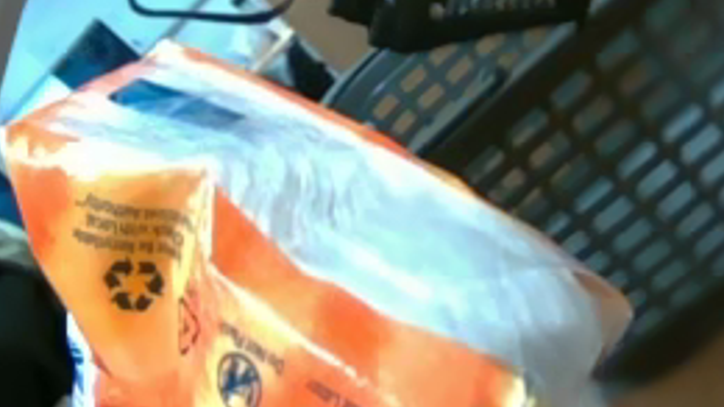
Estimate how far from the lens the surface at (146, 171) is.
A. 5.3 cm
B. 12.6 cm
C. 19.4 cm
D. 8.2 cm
D
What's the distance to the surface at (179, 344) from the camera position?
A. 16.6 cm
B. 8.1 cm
B
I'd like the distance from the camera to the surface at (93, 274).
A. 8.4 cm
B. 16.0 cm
A
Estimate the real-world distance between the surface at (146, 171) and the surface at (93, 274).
1.1 cm
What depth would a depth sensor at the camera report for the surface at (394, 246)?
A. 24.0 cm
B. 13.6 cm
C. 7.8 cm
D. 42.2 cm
C
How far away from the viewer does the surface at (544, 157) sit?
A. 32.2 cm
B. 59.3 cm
B
